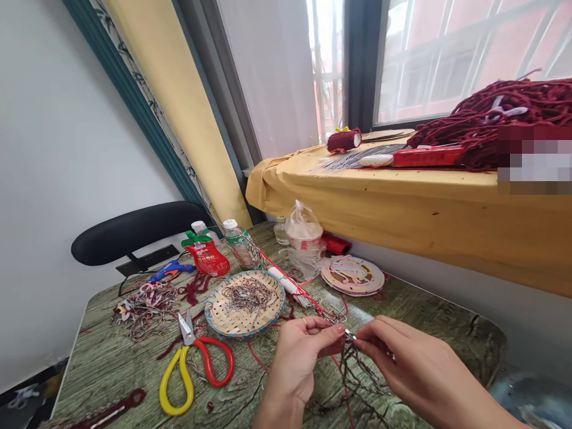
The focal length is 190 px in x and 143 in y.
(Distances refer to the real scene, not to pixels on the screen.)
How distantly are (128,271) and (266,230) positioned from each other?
2.397 feet

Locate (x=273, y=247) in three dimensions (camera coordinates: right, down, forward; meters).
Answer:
(-0.044, 0.151, 0.640)

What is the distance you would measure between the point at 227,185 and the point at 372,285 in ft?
1.784

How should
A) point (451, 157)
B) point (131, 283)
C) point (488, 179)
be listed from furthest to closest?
point (131, 283), point (451, 157), point (488, 179)

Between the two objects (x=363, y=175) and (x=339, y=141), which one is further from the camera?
(x=339, y=141)

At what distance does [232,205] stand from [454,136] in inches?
23.45

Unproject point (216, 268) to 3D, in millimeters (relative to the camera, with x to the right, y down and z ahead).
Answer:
(-199, 205, 510)

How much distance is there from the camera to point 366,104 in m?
0.860

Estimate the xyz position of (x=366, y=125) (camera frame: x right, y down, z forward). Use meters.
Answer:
(0.360, -0.542, 0.916)

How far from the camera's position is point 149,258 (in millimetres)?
840

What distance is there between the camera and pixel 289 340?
23.2 cm

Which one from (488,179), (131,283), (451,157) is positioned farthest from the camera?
(131,283)

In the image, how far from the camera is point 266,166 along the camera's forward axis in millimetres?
578

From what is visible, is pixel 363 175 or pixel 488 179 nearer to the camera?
pixel 488 179

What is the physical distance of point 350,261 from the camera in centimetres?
51.1

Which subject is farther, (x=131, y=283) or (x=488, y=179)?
(x=131, y=283)

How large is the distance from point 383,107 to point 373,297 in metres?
1.044

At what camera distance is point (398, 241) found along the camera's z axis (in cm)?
39.3

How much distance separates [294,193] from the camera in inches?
19.94

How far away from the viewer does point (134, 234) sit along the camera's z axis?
0.694 metres

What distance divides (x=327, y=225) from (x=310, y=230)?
0.060m

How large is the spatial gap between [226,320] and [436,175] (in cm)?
53.2

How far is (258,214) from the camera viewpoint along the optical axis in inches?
31.33
